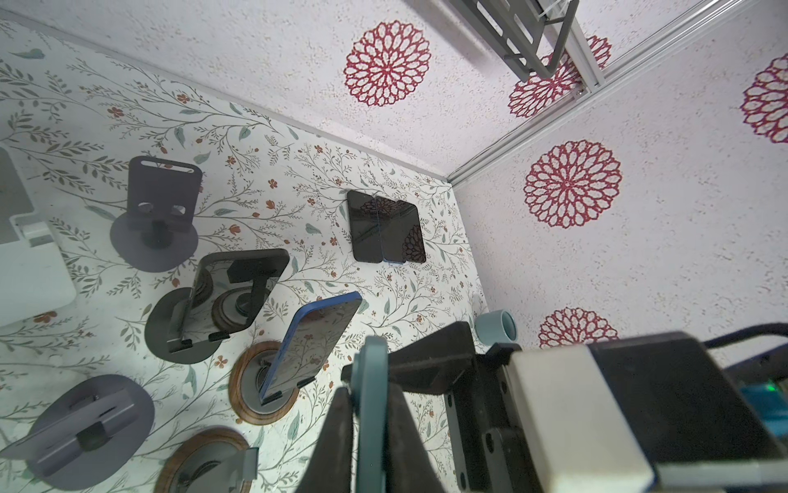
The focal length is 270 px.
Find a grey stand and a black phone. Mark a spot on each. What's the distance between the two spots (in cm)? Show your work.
Grey stand: pixel (152, 254), depth ≈ 33.0 cm
Black phone: pixel (362, 206), depth ≈ 57.4 cm
Difference across the image ≈ 25.4 cm
Depth difference = 57.4 − 33.0 = 24.4 cm
Straight-line distance = √(difference across the image² + depth difference²) = √(25.4² + 24.4²) = 35.2 cm
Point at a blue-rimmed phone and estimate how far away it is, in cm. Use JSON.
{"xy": [321, 319], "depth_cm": 24.2}
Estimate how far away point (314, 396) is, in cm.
38.8
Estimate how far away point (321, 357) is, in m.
0.300
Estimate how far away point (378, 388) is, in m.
0.076
